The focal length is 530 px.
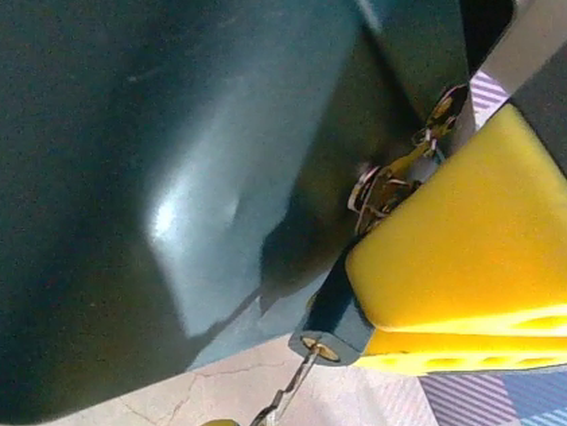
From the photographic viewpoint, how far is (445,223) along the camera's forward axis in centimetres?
8.8

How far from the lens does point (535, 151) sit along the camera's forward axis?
85mm

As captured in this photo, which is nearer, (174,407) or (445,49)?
(445,49)

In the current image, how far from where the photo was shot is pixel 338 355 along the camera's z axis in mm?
99

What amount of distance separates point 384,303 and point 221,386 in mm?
153

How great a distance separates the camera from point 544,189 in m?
0.084

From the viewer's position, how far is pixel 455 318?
0.282ft

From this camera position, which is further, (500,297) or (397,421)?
(397,421)

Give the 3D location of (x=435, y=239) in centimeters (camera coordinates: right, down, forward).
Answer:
(2.5, 0.4, 8.8)

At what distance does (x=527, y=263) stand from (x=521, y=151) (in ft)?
0.057

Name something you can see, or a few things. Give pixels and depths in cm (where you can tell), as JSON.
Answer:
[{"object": "small round keyhole", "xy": [325, 349], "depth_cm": 9.8}, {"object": "key", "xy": [282, 402]}]

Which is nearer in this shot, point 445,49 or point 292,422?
point 445,49

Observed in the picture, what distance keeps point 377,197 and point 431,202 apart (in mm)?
17

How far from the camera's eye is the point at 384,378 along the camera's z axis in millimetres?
461

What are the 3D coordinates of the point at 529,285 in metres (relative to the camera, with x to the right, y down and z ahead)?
(0.037, 0.011, 0.082)

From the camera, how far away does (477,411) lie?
641 millimetres

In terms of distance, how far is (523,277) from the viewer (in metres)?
0.082
